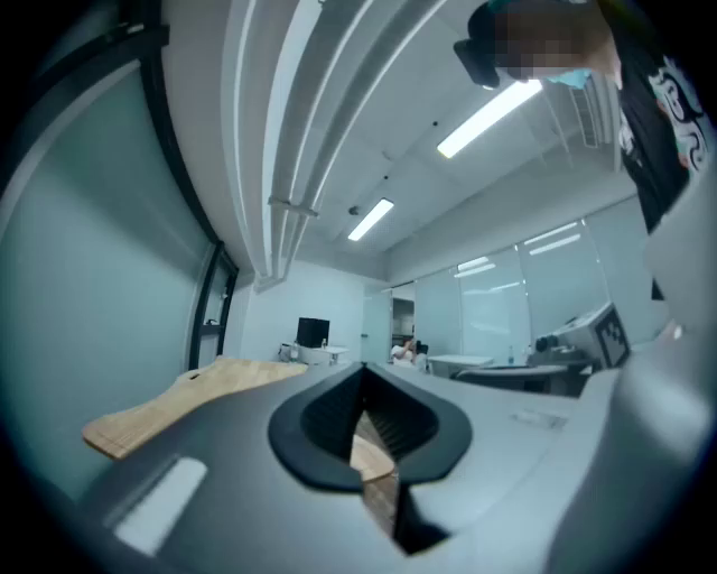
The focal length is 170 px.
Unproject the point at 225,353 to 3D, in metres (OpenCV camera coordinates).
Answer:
(-1.970, 1.083, 1.955)

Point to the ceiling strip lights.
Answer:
(489,118)

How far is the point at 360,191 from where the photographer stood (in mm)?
2891

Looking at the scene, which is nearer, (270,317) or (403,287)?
(270,317)

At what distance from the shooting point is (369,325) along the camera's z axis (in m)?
4.348

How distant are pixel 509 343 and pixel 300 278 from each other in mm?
4231

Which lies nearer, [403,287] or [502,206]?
[502,206]

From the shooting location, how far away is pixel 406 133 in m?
1.798

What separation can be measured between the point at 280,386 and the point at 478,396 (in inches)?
3.37

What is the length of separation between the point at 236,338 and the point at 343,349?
6.117 ft

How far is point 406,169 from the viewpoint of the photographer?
2432 millimetres

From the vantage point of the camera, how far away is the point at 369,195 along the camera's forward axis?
120.67 inches

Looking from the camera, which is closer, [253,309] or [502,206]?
[502,206]

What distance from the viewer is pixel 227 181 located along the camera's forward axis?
73.7 cm

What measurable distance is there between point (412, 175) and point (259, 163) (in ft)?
8.090

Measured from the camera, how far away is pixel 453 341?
281.4 cm

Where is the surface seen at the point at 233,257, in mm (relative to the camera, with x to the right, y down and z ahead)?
(-1635, -287, 1858)

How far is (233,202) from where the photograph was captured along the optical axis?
3.011 ft
